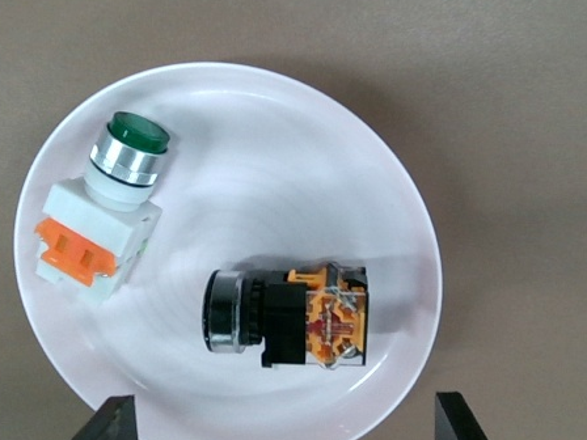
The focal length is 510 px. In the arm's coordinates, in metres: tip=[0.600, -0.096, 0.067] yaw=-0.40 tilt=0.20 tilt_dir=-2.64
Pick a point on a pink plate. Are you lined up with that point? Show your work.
Pink plate: pixel (393, 183)
Spot straight below the gripper: (304, 336)
Offset right in the image ≈ 0.034 m
Offset up in the image ≈ 0.059 m
Image right, in the arm's axes = (cos(yaw), sin(yaw)) = (cos(-0.40), sin(-0.40)) = (0.921, -0.389)
Image up, in the arm's axes = (-sin(yaw), cos(yaw)) = (0.389, 0.921)
Move = offset right · image right + offset up · image up = 0.034 · (0.921, -0.389) + 0.059 · (0.389, 0.921) = (0.054, 0.041) m
New position = tip + move = (0.600, -0.096) + (0.054, 0.041) = (0.654, -0.055) m
Distance to move = √(0.054² + 0.041²) = 0.068 m
Lined up (within 0.02 m)? 0.068 ≥ 0.02, so no
